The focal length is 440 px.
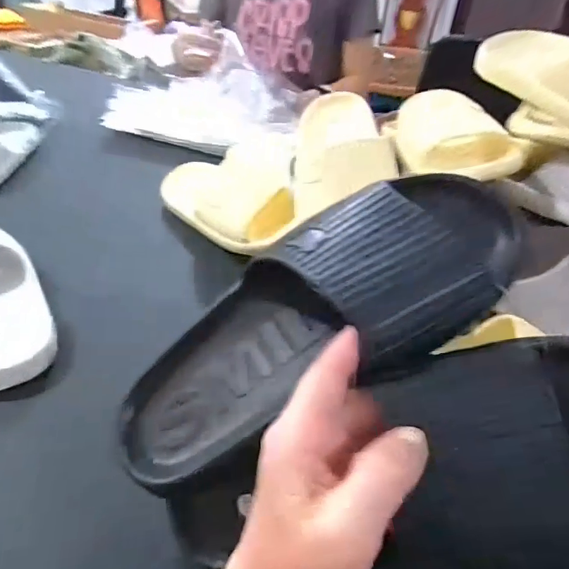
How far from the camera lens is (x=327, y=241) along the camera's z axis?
23.8 centimetres

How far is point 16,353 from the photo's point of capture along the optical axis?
0.390 m

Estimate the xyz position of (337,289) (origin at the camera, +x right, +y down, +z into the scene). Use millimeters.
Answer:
(25, 3, 210)

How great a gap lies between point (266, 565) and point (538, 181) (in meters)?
0.430

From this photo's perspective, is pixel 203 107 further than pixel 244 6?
No

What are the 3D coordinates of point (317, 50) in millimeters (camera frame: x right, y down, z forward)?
(86, -604, 1144)

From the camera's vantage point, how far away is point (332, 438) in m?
0.196

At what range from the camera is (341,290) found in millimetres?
210

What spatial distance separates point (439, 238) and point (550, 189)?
0.280 meters

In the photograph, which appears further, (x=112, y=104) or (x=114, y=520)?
(x=112, y=104)

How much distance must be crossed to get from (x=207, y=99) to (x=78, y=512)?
749 mm

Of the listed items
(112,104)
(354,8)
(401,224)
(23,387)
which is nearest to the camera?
(401,224)

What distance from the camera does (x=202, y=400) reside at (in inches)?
10.53

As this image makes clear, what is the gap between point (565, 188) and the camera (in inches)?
16.57

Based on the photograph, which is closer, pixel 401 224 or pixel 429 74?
pixel 401 224

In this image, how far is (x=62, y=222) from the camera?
68.4 centimetres

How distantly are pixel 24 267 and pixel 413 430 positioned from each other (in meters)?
0.451

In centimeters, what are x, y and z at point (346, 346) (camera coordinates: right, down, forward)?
(2.8, 2.9, 20.4)

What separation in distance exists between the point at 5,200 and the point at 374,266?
66.8 centimetres

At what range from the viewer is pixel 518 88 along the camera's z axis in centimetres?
46.7

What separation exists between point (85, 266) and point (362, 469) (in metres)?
0.556

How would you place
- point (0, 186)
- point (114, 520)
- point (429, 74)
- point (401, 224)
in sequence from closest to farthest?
point (401, 224) < point (114, 520) < point (0, 186) < point (429, 74)

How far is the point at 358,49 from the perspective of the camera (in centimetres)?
114.3
